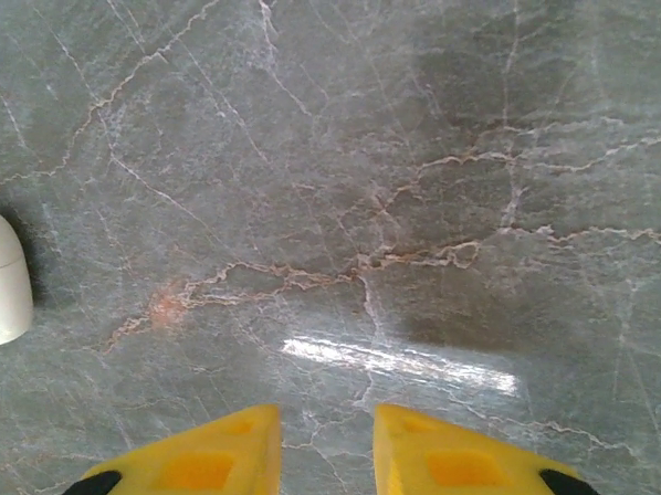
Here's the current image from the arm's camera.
Compared with the fingertips, the small white pebble-like case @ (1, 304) sits off to the side by 9.6 centimeters to the left.
The fingertips would come level with the small white pebble-like case after a forward move of 3.9 centimeters.
